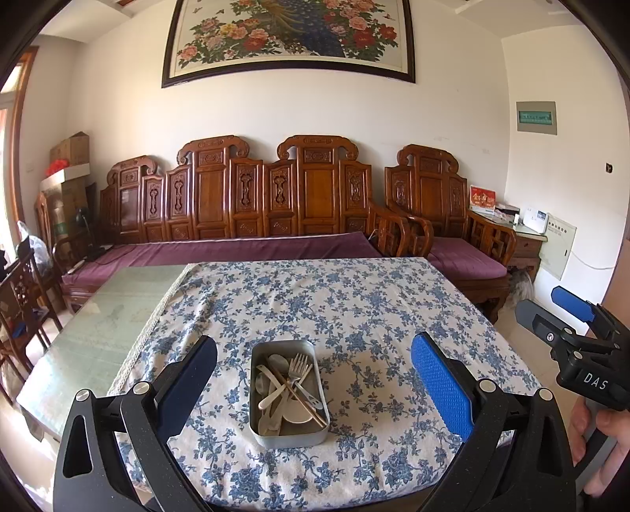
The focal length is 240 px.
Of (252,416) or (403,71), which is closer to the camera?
(252,416)

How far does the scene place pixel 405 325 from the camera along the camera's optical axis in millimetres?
595

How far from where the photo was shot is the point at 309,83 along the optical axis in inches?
49.53

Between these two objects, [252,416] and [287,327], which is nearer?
[252,416]

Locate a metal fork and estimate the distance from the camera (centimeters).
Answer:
(299,368), 45.2 centimeters

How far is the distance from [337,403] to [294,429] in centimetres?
9.4

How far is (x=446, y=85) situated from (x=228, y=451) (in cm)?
226.4

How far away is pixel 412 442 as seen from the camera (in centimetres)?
30.6

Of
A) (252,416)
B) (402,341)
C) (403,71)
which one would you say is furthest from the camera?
(403,71)

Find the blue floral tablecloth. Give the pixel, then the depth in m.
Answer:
[354, 307], 0.666 m

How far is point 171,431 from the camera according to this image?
0.202 ft

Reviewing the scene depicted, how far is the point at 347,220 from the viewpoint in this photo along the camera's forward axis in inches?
61.31

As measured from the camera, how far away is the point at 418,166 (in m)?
1.49

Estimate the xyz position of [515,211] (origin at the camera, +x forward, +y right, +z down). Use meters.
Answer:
(1.467, 1.676, -0.476)

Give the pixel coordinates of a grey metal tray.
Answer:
(288, 435)

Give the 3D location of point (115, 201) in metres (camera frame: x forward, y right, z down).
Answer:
(1.363, -1.550, -0.518)

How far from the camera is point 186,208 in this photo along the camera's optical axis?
1.45 m

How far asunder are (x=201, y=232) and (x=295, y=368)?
4.384ft

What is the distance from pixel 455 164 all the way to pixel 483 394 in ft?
6.35

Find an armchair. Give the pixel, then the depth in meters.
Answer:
(453,236), 1.616 meters

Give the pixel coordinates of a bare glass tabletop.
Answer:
(99, 327)

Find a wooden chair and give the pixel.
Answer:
[24,299]

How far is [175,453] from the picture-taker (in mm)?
263
